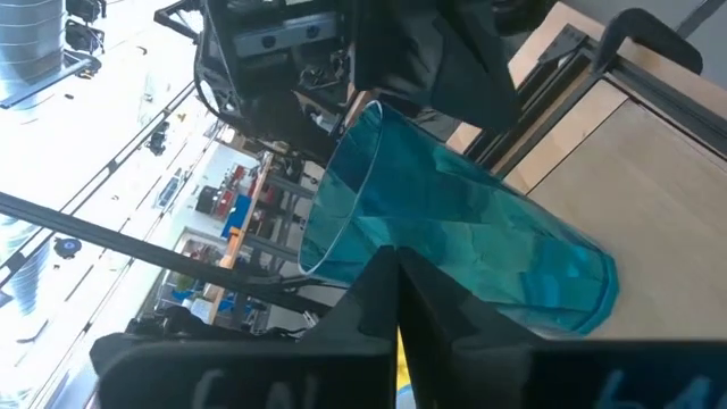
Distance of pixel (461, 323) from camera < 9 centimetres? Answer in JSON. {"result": true}
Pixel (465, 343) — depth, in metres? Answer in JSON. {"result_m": 0.06}
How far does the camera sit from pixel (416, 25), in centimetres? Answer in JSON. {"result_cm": 16}
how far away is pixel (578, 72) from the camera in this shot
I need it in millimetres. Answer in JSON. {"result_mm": 504}
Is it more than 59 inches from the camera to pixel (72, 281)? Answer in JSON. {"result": true}
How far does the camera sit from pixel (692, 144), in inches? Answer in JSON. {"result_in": 8}
